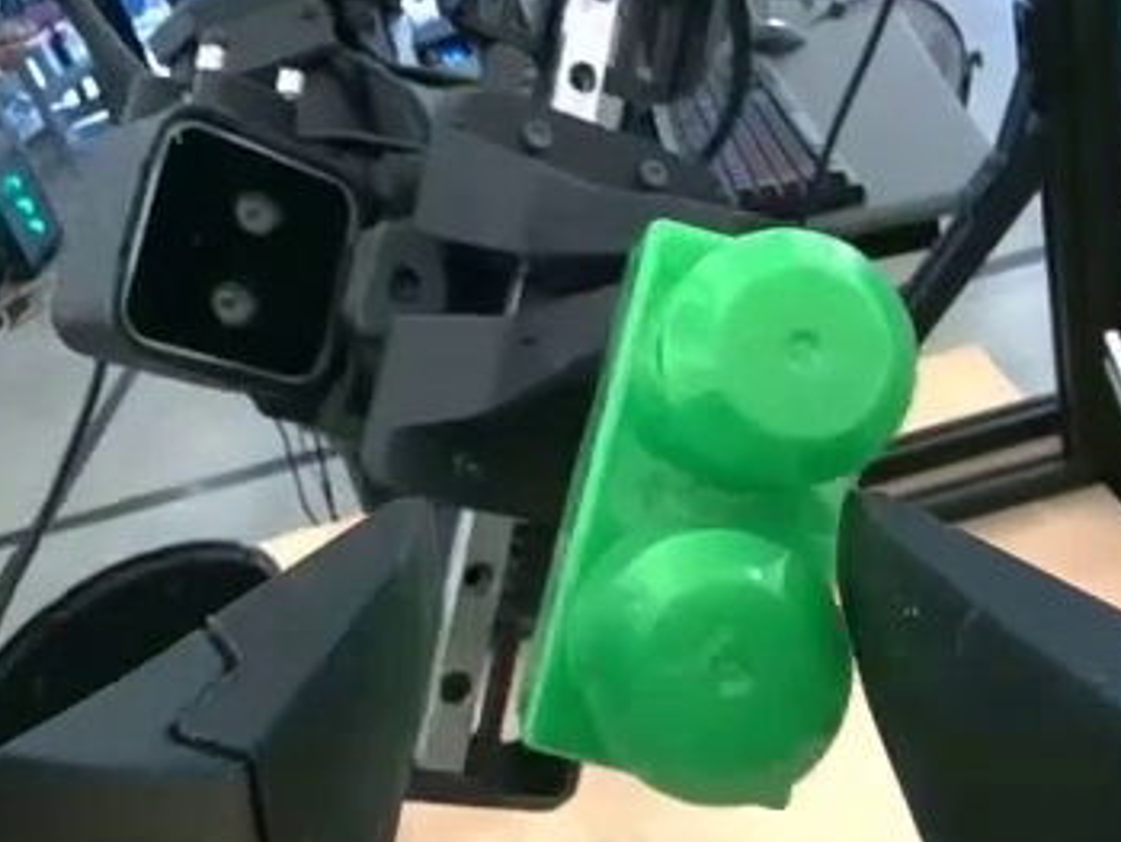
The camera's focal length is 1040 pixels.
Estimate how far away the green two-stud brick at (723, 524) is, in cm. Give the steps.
Actual size: about 5.7 cm
Opposite edges: (663, 793), (791, 228)
Size in the image = sqrt((791 - 663)^2 + (793 - 228)^2) = 579 px
Depth = focal length * actual size / size in the image = 1040 * 5.7 / 579 = 10.2 cm
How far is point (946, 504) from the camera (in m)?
0.62
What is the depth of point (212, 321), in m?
0.19
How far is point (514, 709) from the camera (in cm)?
20.0
